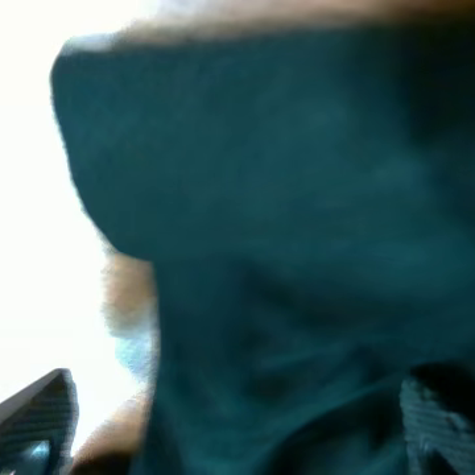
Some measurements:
What is the current distance between the fingertips and the black garment seen at column 380, row 186? Around 54 mm
